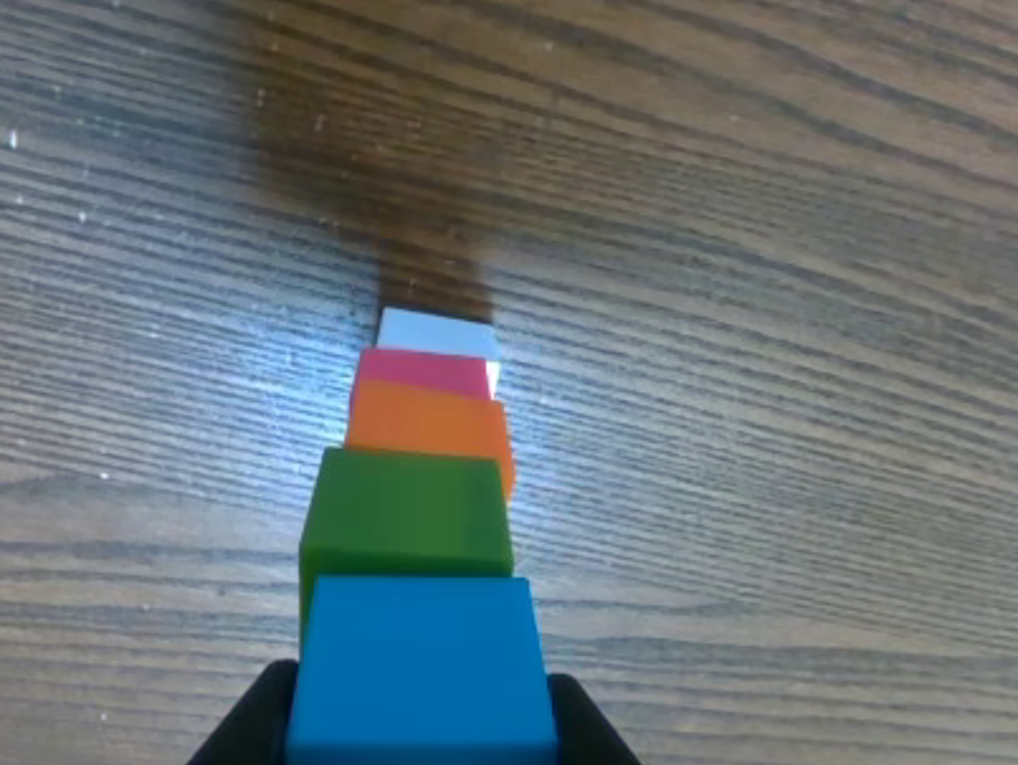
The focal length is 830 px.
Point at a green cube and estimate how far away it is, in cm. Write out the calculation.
Pixel: (406, 512)
Endpoints: (302, 539), (510, 539)
Size in the image = 510 − 302 = 208 px
Real size ≈ 2.6 cm
Depth = focal length × real size / size in the image = 830 × 2.6 / 208 = 10.4 cm
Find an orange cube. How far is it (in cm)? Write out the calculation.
Pixel: (416, 421)
Endpoints: (352, 402), (511, 452)
Size in the image = √((511 − 352)² + (452 − 402)²) = 167 px
Real size ≈ 2.7 cm
Depth = focal length × real size / size in the image = 830 × 2.7 / 167 = 13.4 cm
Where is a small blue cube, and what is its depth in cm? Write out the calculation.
Pixel: (424, 720)
Endpoints: (287, 740), (555, 740)
Size in the image = 555 − 287 = 268 px
Real size ≈ 2.5 cm
Depth = focal length × real size / size in the image = 830 × 2.5 / 268 = 7.7 cm
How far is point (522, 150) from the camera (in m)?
0.17
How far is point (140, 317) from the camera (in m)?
0.19
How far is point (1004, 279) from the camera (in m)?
0.18
